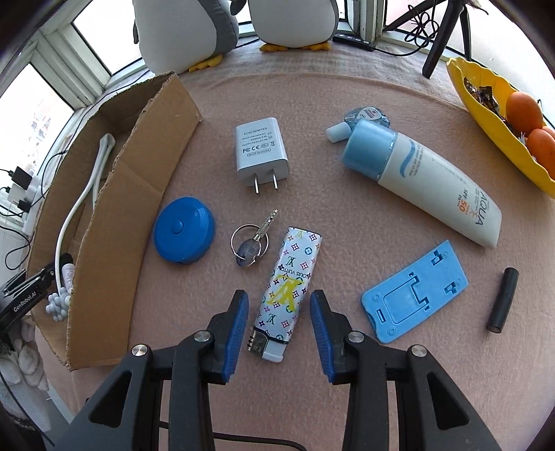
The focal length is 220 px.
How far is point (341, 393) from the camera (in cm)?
10.6
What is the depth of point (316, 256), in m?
0.126
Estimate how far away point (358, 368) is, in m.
0.061
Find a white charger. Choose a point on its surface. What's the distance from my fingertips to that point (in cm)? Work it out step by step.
Where the fingertips would meet: at (280, 300), depth ≈ 12.9 cm
White charger: at (263, 162), depth ≈ 13.2 cm
Forward = object depth - fingertip depth = 13.2 - 12.9 = 0.3 cm
Right of the fingertips ≈ -1.1 cm
Down from the fingertips ≈ -8.8 cm
Total distance = √(forward² + right² + down²) = √(0.3² + (-1.1)² + (-8.8)²) = 8.9 cm
